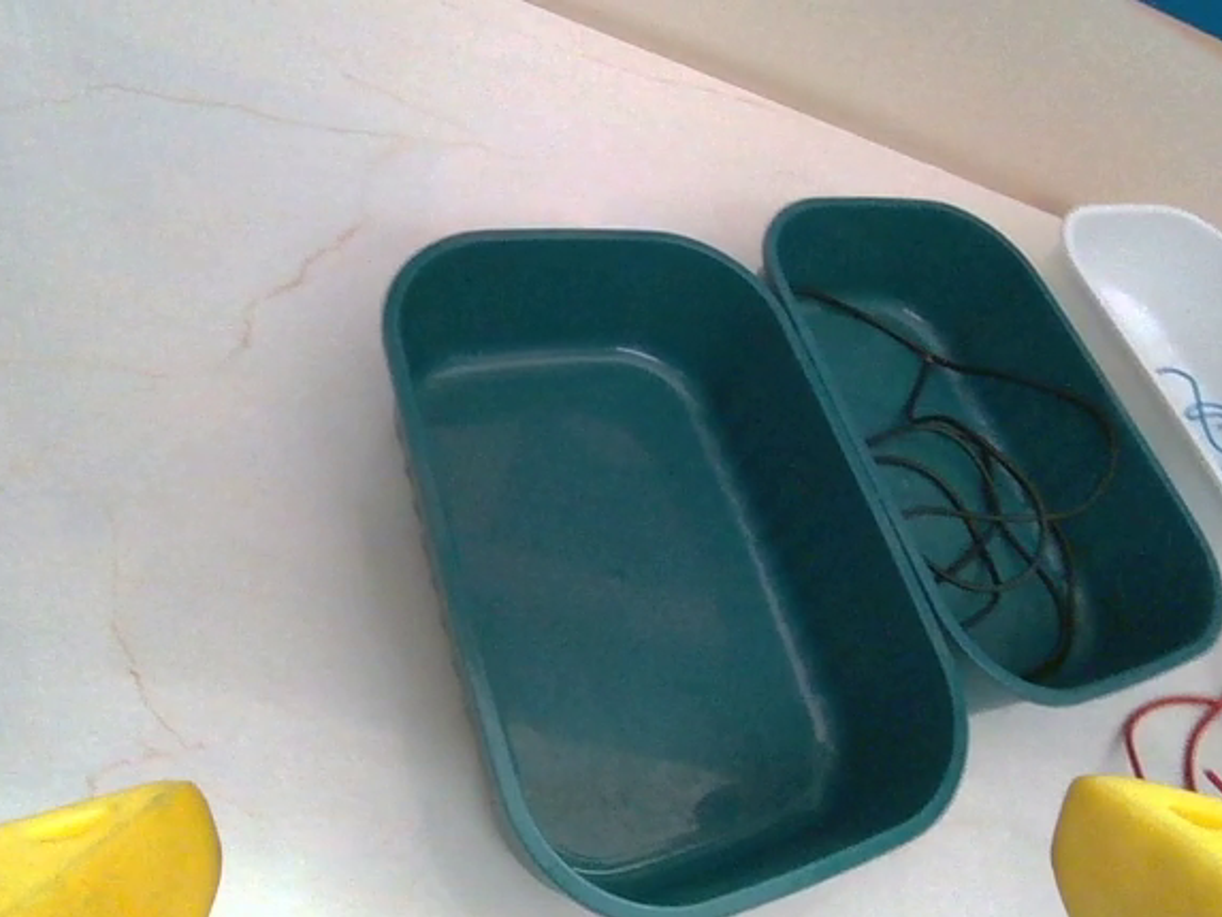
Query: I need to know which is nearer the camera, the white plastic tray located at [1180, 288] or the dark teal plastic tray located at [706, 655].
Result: Pretty sure it's the dark teal plastic tray.
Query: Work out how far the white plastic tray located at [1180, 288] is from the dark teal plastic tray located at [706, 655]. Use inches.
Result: Close to 16.6 inches.
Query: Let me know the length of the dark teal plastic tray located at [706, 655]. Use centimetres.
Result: Maybe 24.1 centimetres.
